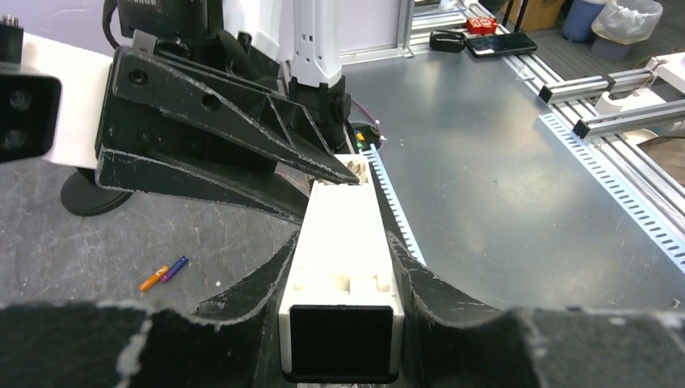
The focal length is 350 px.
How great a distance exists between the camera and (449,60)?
821 millimetres

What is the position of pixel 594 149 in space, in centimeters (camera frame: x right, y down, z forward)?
(44.8, -8.0, 62.7)

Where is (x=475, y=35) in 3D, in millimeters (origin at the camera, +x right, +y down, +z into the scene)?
(324, -402, 878)

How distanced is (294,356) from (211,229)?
19.26 inches

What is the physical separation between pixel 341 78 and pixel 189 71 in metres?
0.366

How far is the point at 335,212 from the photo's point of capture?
0.135 meters

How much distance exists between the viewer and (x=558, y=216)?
53.6 centimetres

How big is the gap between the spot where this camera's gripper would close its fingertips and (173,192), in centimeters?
9.6

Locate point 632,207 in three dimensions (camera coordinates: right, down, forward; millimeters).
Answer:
(452, 21, 546)

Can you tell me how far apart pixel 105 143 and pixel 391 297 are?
160 mm

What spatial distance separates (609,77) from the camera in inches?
28.50

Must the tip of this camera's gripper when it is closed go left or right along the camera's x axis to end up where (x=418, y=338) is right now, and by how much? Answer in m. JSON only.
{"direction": "right", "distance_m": 0.017}

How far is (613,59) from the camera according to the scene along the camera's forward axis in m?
2.273

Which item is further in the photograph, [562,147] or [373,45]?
[373,45]

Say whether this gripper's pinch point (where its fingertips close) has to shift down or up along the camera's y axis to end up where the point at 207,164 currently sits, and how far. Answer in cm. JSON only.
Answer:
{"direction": "up", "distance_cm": 3.5}

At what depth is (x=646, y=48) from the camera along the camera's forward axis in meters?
2.337

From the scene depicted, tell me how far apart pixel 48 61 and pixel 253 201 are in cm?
11.6

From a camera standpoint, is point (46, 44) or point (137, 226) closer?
point (46, 44)

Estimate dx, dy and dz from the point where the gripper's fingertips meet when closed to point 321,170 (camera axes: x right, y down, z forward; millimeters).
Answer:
(-11, -31, 23)

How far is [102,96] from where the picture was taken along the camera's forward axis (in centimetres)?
17.6

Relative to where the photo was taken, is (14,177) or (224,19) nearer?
(224,19)

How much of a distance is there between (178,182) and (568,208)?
1.870 feet

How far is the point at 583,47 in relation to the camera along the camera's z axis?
238.4 centimetres

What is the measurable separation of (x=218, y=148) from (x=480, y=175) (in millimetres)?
499

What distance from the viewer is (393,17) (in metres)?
0.802

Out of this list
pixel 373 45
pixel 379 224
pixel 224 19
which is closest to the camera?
pixel 379 224

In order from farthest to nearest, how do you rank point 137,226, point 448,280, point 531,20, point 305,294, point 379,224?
point 531,20
point 137,226
point 448,280
point 379,224
point 305,294
